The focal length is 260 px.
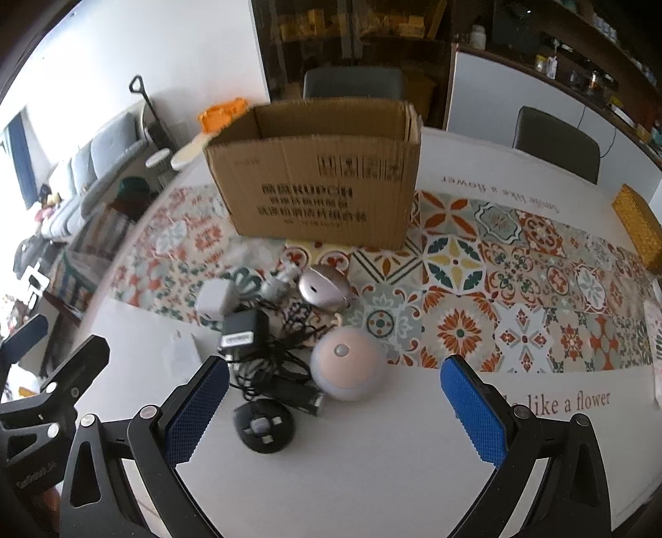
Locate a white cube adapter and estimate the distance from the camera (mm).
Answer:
(215, 299), 264 mm

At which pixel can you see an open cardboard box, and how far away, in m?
(319, 186), 0.253 m

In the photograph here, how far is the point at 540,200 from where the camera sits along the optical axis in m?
0.378

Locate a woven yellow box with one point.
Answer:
[639,228]

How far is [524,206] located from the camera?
36.7cm

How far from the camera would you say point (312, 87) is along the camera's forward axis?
2.387 ft

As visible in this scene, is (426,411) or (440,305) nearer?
(426,411)

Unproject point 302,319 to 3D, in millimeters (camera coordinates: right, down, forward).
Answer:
(-36, 38, 279)

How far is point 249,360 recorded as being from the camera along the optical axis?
0.749 ft

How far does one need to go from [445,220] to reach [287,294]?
252mm

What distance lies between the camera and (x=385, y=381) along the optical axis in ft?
0.776

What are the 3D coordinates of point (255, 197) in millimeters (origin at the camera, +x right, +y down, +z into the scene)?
(-95, -104, 282)

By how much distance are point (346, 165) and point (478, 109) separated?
38.91 inches

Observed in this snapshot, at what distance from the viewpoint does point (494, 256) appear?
30.8cm

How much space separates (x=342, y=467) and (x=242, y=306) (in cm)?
21.1

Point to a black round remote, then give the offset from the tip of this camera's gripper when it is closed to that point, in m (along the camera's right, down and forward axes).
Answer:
(265, 426), offset (-0.062, 0.088, 0.065)

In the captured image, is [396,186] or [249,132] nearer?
[396,186]

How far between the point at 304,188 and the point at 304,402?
0.699 ft

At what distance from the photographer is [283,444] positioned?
191mm

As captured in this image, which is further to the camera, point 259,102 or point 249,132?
point 259,102

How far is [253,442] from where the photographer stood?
187 millimetres
